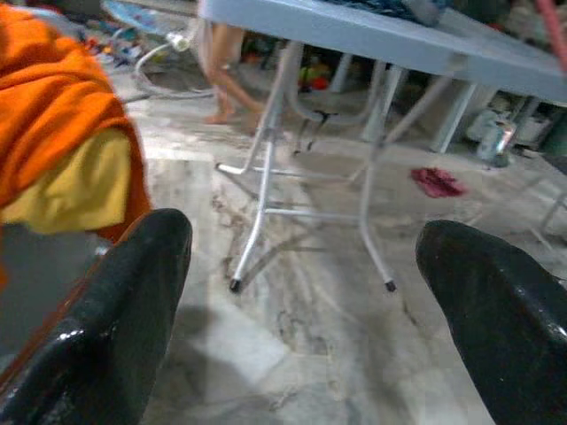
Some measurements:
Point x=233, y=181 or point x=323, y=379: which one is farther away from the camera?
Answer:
Point x=233, y=181
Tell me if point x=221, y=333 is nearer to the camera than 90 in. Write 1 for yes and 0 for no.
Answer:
1
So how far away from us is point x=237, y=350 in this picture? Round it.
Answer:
35 in
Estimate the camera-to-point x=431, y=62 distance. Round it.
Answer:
22 in
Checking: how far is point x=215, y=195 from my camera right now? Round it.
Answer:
52 in
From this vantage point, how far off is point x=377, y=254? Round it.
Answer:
46 in
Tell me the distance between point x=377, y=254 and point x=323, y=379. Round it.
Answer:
17 in
